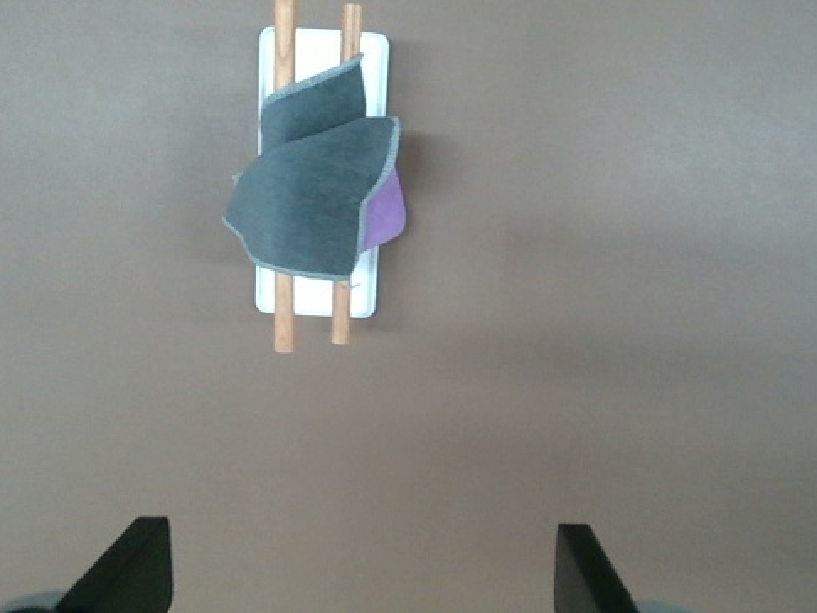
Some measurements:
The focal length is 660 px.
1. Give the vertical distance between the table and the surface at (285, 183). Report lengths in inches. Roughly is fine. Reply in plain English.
It's 5 inches up.
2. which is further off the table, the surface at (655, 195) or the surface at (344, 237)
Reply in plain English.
The surface at (344, 237) is higher.
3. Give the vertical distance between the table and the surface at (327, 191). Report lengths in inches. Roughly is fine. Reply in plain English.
It's 5 inches up.
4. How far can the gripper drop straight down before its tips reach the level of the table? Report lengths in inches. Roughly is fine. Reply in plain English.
The tips are 17 inches up.
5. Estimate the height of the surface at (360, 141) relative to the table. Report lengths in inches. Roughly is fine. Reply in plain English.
Its height is 5 inches.
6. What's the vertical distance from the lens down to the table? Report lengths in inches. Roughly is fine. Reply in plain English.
It's 23 inches up.
